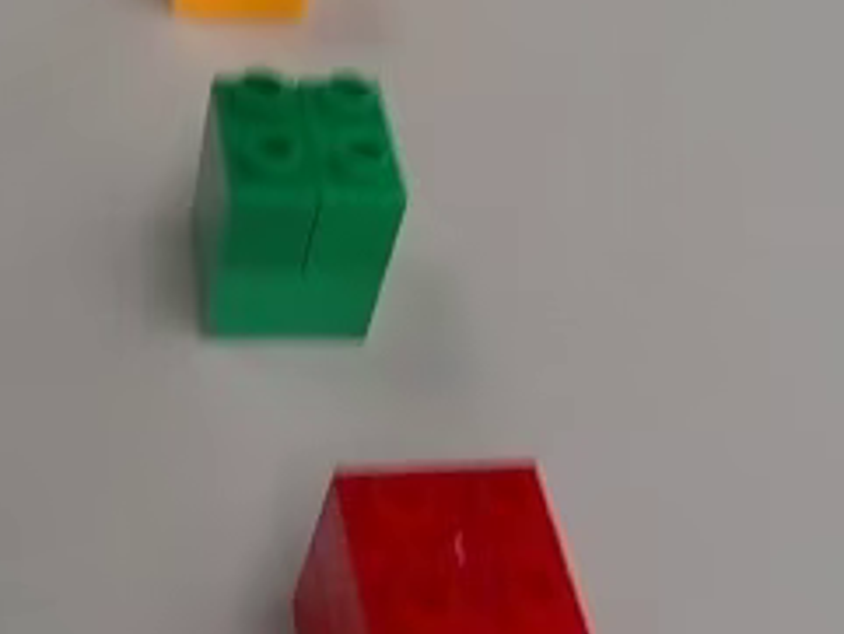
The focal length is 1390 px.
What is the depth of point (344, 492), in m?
0.193
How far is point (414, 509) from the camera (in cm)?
19.3
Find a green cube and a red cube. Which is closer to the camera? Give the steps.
Green cube: at (302, 197), depth ≈ 22.9 cm
Red cube: at (436, 611), depth ≈ 18.4 cm
Comparison: 18.4 < 22.9
Closer to the camera: red cube
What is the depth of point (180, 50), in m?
0.301
